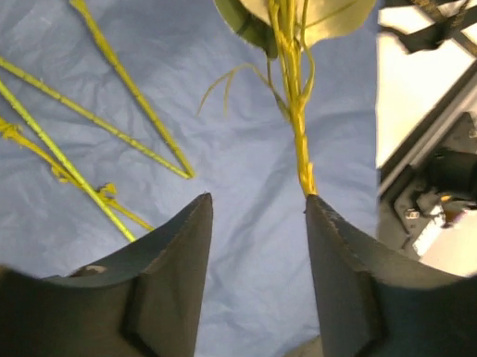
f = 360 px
> Do I correct left or right to get aligned with the blue paper sheet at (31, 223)? Answer in JSON.
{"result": "left"}
> Forward distance along the approach axis, fingertips to the blue paper sheet? Give it in cm. Answer in JSON.
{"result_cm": 5.6}
